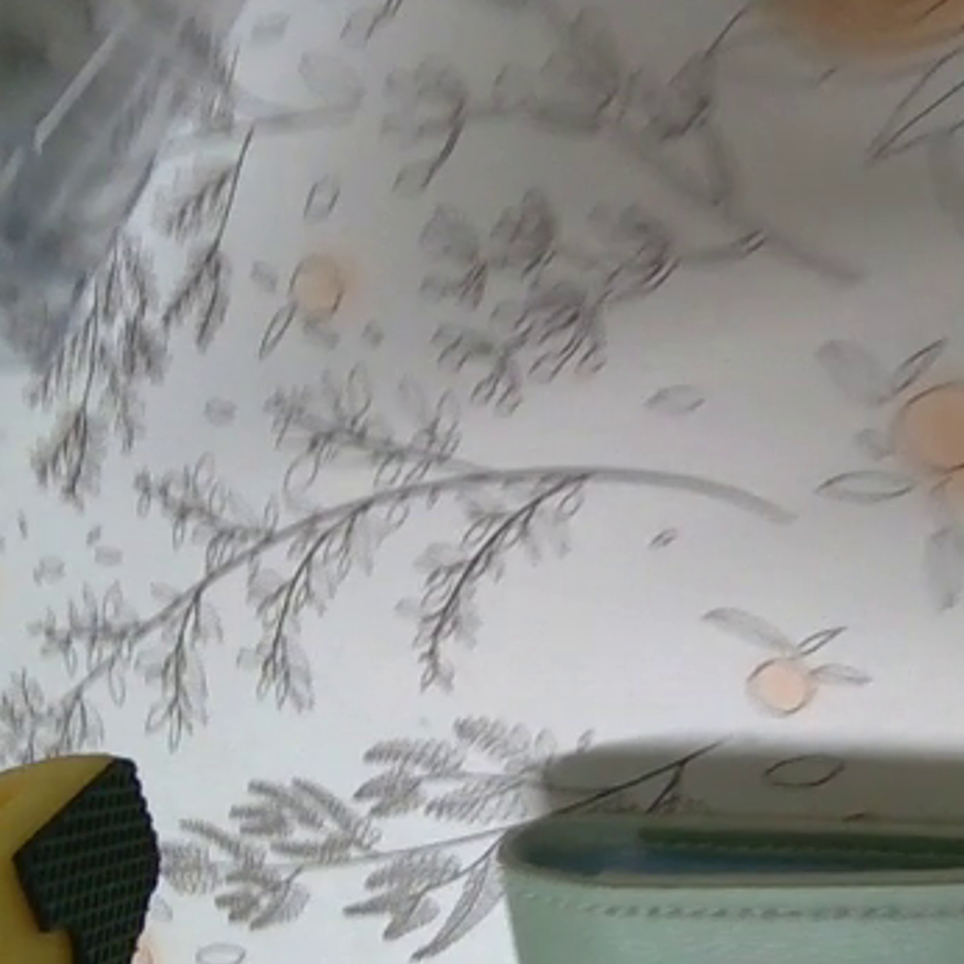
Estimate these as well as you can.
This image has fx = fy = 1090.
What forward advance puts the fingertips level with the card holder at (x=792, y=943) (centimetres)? 2.9 cm or so.
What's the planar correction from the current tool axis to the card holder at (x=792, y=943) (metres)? The gripper should go 0.024 m to the right and 0.057 m down.
